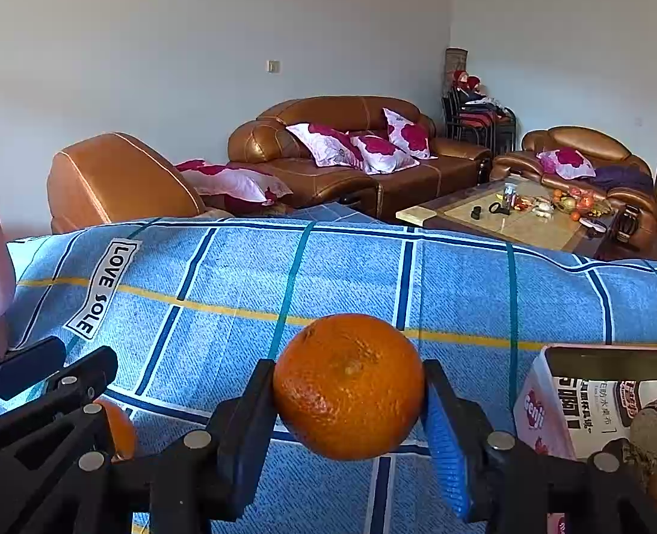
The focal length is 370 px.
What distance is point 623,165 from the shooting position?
247.8 cm

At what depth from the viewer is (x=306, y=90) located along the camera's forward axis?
2.614 m

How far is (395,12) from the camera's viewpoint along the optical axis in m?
2.933

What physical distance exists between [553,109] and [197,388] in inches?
165.74

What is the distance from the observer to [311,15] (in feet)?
7.794

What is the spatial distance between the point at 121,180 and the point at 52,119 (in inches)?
48.52

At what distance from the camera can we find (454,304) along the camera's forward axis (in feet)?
0.776

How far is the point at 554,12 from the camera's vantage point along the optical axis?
2705mm

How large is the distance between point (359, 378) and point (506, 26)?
4.545 metres

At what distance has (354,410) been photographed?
0.089 meters

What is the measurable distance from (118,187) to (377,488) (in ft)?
3.218

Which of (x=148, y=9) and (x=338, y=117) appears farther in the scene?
(x=338, y=117)

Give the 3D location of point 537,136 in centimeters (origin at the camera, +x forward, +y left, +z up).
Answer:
(310.1, -206.9, 131.7)

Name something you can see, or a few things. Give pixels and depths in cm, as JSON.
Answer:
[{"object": "big orange", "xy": [349, 386], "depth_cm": 9.2}]

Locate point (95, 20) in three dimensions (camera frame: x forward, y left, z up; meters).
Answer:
(1.402, 1.312, 1.363)

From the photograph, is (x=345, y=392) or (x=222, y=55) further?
(x=222, y=55)

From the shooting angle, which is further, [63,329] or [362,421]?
[63,329]

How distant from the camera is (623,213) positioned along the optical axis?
2199 mm
